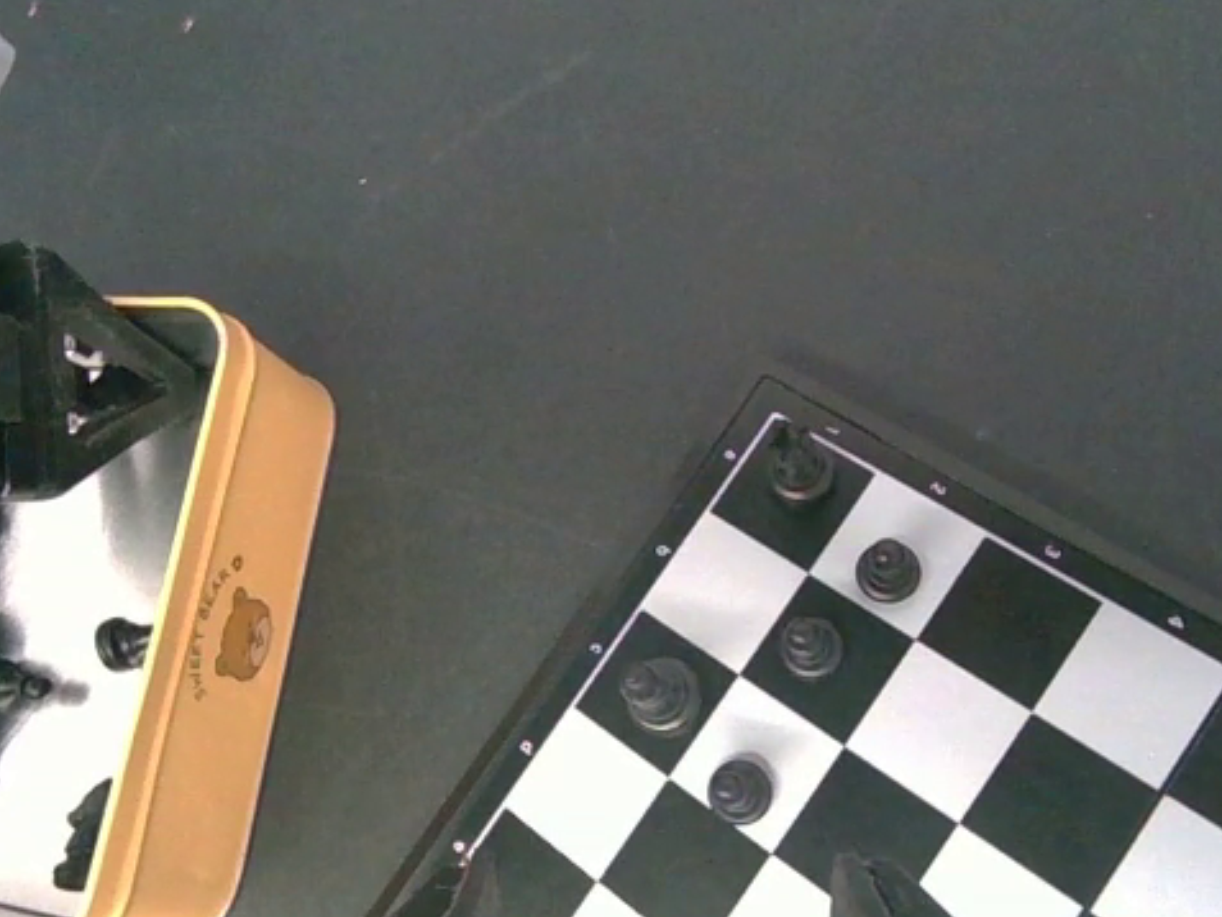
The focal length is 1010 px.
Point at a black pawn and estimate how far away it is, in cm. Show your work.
Pixel: (887, 567)
Endpoints: (856, 569), (920, 569)
Size in the image = 920 - 856 = 64 px
True size ≈ 1.5 cm
Depth = focal length · true size / size in the image = 1010 · 1.5 / 64 = 23.7 cm
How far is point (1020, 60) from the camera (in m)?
0.295
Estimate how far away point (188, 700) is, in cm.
26.9
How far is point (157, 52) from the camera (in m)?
0.394
